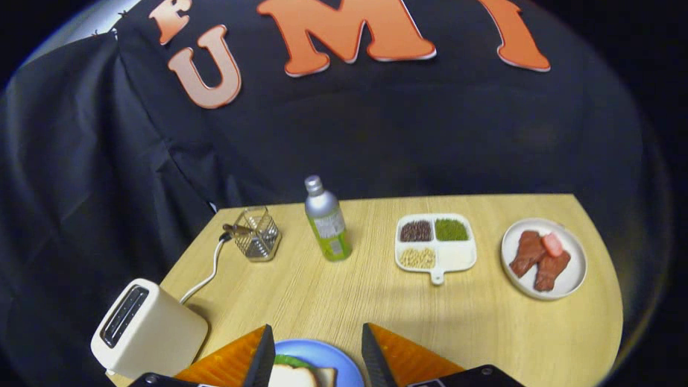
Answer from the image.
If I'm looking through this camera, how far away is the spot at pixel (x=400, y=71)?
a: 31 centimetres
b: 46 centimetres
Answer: b
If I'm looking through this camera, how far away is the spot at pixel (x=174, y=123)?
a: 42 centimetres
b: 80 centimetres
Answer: b
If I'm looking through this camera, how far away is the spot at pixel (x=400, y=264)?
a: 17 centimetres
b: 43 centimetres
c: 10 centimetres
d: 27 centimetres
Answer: b
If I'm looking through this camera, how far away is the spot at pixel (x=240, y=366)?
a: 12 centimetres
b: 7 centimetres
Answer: b
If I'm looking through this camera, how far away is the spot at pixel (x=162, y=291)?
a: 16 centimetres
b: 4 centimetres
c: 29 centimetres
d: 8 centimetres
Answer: c
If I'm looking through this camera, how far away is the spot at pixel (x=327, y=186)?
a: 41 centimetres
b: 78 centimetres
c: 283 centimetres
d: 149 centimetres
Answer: b
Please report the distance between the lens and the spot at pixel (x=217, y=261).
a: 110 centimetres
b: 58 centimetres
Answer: b
